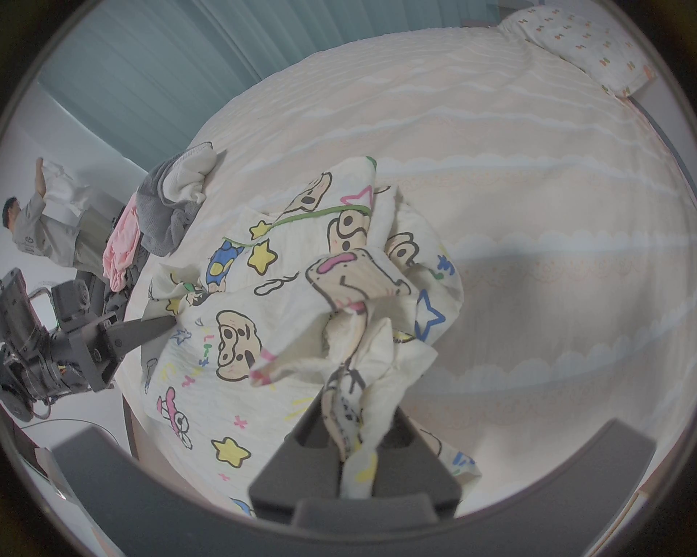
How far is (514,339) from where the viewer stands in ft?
0.26

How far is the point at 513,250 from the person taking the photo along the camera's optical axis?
9.1 centimetres

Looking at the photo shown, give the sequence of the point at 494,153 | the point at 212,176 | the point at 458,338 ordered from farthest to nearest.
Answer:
the point at 212,176 > the point at 494,153 > the point at 458,338

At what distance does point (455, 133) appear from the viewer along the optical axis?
0.13 meters

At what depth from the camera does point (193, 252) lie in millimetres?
218

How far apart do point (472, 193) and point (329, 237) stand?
0.343ft

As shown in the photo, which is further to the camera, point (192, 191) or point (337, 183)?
point (192, 191)

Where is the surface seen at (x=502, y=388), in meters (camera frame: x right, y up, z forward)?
(0.080, -0.056, 0.071)

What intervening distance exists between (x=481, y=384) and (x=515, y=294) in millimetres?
53

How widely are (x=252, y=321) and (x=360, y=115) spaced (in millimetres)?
241

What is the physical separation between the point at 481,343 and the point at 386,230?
0.250 ft

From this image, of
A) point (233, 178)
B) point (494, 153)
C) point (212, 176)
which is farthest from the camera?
point (212, 176)

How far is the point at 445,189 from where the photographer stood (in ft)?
0.39

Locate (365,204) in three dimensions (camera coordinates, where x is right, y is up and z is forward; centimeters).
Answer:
(0.9, 3.8, 9.3)

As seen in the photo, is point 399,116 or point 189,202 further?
point 189,202

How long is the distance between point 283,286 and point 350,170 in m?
0.08

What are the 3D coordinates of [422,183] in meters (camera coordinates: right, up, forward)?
(0.055, 0.071, 0.125)

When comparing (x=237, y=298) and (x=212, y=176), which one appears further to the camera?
(x=212, y=176)

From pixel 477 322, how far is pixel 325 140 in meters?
0.22

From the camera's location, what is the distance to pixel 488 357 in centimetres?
7.9

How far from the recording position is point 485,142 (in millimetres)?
116

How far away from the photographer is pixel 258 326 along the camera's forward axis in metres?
0.09

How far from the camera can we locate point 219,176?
273 mm
